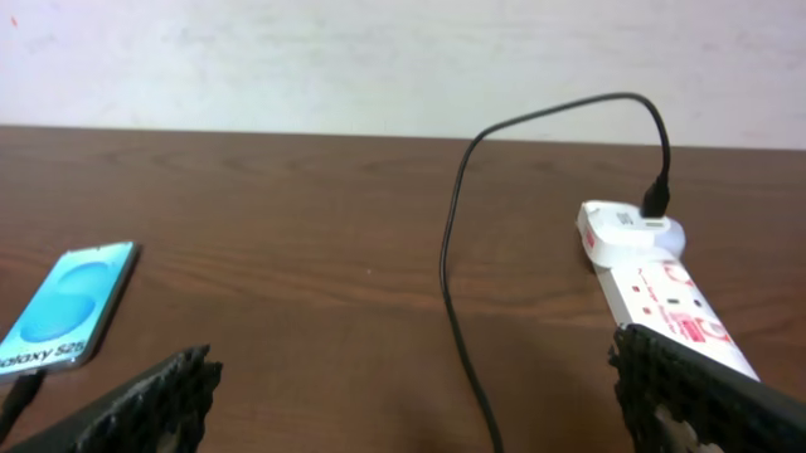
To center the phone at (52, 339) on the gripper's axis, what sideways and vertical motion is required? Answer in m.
You'd move 0.260 meters to the left and 0.133 meters down.
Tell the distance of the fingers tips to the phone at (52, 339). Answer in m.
About 0.336 meters from the phone at (52, 339).
